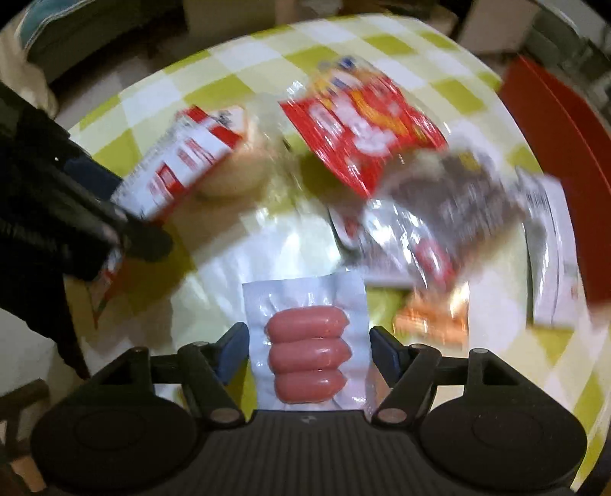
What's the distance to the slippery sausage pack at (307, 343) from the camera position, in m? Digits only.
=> 0.13
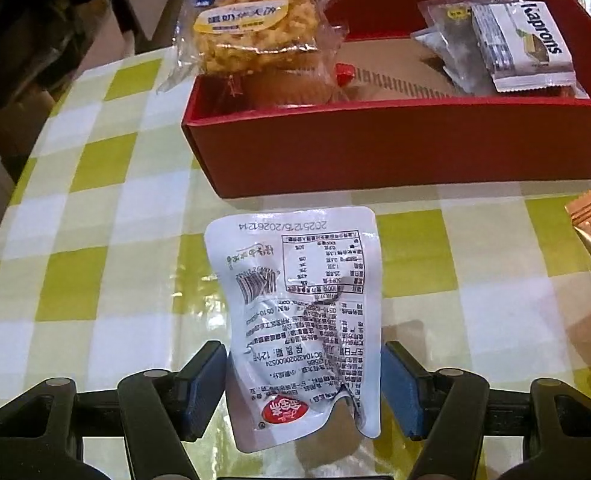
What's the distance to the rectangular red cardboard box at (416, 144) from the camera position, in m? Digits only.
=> 0.25
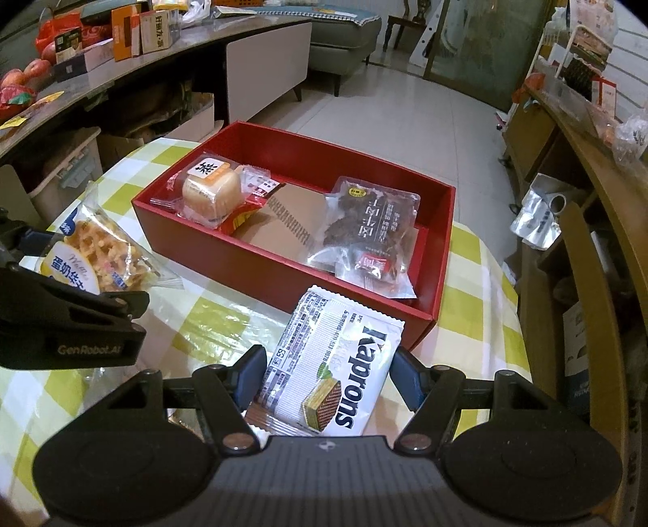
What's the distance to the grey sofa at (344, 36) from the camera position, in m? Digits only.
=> 0.95
